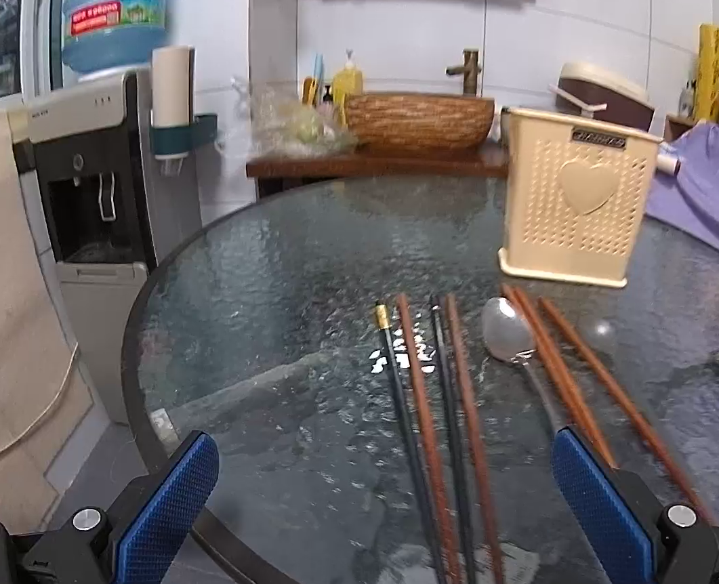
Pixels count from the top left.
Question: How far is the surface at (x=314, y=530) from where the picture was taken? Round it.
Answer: about 0.16 m

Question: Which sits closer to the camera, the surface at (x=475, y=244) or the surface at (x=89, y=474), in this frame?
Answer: the surface at (x=475, y=244)

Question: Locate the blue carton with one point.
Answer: No blue carton in view, so I can't say.

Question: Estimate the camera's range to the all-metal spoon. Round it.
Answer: about 0.27 m

